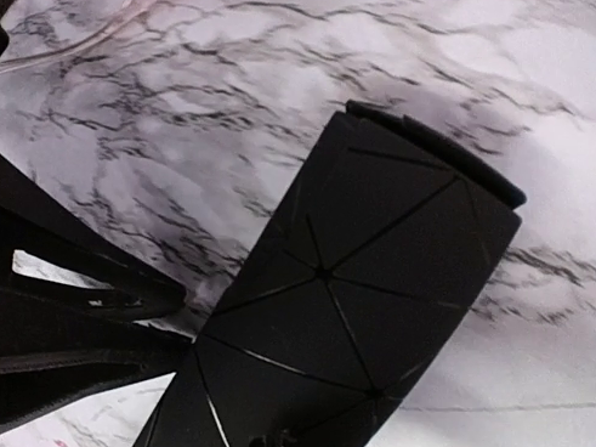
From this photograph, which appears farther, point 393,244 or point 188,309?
point 188,309

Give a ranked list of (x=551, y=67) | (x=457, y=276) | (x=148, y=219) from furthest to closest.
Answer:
(x=148, y=219), (x=551, y=67), (x=457, y=276)

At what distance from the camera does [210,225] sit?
0.450 ft

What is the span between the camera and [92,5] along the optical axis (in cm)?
15.4

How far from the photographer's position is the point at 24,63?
16.2 centimetres

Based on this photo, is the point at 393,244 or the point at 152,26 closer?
the point at 393,244

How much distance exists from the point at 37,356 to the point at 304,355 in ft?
0.20

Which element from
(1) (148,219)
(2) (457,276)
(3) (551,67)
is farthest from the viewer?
(1) (148,219)

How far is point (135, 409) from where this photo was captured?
142 mm

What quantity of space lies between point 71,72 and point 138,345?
124mm

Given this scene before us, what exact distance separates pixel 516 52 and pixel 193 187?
0.12 metres

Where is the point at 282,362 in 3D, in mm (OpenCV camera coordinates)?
(-4, 34, 98)

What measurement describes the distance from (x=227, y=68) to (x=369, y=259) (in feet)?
0.28

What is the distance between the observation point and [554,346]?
0.11m

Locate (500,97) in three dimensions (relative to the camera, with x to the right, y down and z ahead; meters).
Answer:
(0.064, -0.039, 0.117)

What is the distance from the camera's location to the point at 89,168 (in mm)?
150

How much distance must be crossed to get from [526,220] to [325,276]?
0.07 meters

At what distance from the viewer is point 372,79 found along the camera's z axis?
0.13 metres

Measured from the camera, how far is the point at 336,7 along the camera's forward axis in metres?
0.13

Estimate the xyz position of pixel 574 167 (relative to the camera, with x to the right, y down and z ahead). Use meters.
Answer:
(0.087, -0.018, 0.111)

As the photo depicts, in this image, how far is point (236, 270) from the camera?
13.4 cm

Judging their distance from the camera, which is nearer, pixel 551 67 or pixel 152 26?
pixel 551 67

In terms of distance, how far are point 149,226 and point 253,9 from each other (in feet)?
0.28
